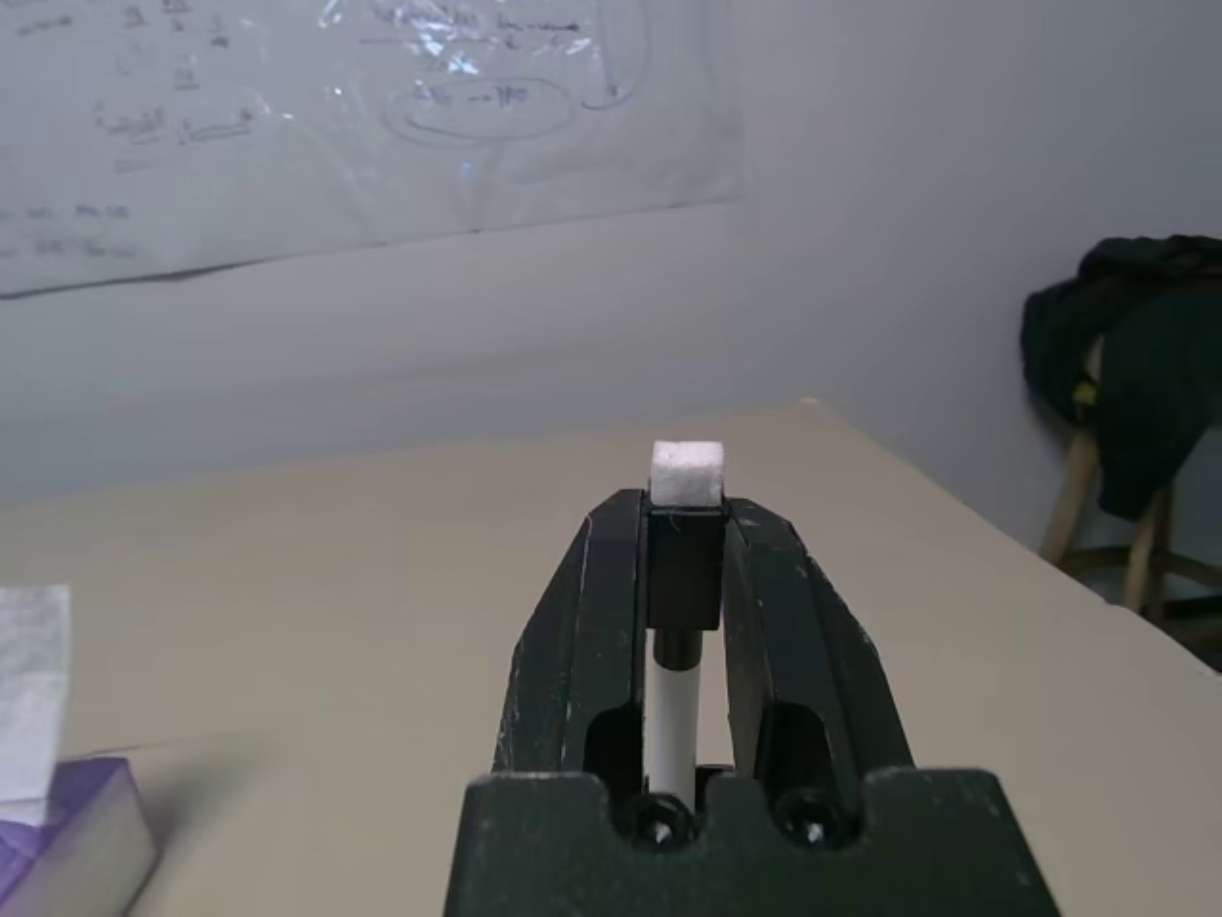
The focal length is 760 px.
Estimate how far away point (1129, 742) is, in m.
0.39
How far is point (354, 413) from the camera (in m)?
1.51
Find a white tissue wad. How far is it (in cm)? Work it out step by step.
Location: (35, 619)
Edges: (35, 589), (35, 826)
Span in the image = 826 - 589 = 237 px
Actual span ≈ 10.2 cm
Depth = focal length * actual span / span in the image = 760 * 10.2 / 237 = 32.7 cm
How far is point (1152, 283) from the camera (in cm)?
133.9
